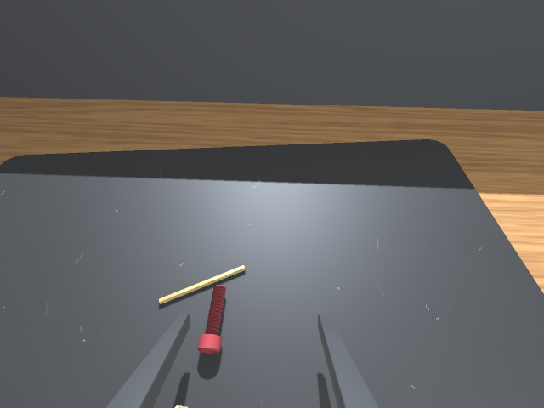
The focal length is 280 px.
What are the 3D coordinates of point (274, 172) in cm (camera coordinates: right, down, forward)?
(0.3, -2.7, 24.3)

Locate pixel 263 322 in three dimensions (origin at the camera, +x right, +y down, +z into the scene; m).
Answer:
(-0.005, 0.071, 0.168)

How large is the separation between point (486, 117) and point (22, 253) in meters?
0.427

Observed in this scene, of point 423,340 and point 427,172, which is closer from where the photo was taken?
point 423,340

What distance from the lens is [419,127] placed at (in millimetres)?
283

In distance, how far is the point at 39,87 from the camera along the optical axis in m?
0.517

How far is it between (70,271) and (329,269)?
17.3cm

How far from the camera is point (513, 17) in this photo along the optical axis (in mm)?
398

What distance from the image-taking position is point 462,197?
22.6 cm

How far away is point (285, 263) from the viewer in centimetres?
19.1

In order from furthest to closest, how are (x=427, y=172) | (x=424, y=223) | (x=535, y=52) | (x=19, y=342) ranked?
(x=535, y=52), (x=427, y=172), (x=424, y=223), (x=19, y=342)

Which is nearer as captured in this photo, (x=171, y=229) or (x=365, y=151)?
(x=171, y=229)

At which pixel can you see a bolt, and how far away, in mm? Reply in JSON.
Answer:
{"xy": [213, 323], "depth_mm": 158}

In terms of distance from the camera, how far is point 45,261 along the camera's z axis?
192 mm

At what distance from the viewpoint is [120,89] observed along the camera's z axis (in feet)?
1.686

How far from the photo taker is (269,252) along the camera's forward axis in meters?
0.196

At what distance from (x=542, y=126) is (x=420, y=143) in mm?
137

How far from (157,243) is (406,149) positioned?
0.751 ft
